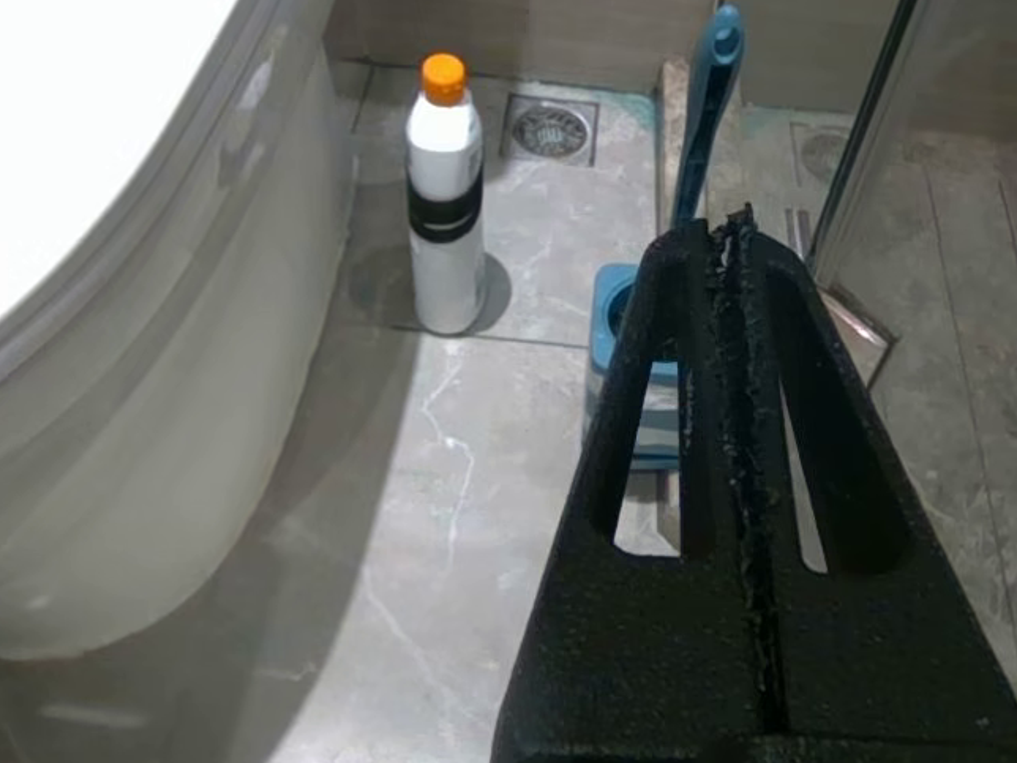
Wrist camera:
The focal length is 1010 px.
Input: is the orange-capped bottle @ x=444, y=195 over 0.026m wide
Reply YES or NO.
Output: YES
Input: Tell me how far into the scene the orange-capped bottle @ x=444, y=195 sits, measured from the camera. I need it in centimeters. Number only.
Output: 72.4
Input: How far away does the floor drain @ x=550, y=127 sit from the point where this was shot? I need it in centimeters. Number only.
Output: 98.7
